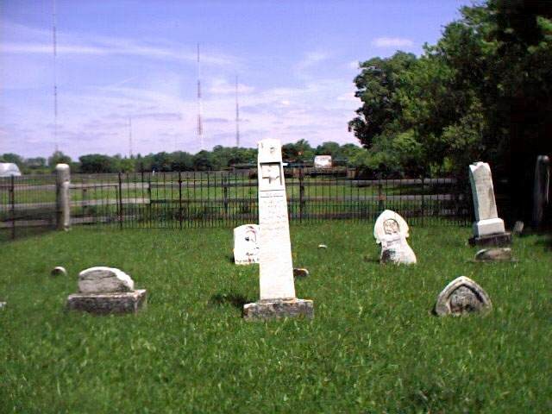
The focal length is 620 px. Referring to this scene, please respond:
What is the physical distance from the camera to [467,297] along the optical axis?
7855mm

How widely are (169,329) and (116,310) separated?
1008mm

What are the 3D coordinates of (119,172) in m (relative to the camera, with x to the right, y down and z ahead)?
(-4.82, -1.07, 19.02)

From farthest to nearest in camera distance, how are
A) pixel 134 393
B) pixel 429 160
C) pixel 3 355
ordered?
pixel 429 160, pixel 3 355, pixel 134 393

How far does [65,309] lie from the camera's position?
8.18 meters

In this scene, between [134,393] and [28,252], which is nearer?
[134,393]

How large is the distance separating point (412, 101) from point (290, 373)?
1116 inches

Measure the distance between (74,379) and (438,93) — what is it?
22089mm

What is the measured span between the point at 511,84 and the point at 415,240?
19.8ft

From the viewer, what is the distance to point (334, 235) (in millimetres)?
17000

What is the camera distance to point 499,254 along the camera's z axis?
39.5 ft

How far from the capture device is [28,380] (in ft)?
19.0

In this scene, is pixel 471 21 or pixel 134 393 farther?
pixel 471 21

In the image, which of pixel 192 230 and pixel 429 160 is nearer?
pixel 192 230

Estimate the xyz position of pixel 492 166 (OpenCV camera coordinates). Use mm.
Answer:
(7634, -1417, 21844)

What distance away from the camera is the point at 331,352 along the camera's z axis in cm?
647

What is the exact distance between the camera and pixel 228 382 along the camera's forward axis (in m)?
5.78

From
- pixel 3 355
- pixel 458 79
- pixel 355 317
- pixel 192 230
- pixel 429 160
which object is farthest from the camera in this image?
pixel 429 160

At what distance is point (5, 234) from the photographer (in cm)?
1638

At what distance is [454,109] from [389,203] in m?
4.53

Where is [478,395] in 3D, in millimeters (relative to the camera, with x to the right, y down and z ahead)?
(1748, 1629, 5344)

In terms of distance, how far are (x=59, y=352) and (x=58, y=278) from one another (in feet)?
14.5

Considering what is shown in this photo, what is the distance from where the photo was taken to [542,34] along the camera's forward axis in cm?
1795
